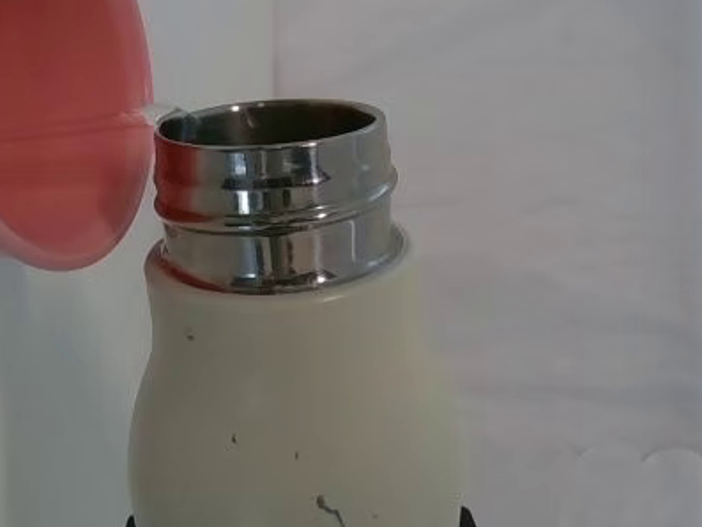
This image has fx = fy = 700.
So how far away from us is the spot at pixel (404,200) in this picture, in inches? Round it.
20
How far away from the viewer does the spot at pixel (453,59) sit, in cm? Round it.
50
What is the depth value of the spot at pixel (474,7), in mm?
496
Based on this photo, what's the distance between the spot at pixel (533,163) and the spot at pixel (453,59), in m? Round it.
0.09
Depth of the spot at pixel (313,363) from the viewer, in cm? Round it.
11
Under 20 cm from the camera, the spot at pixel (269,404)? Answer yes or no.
Yes.
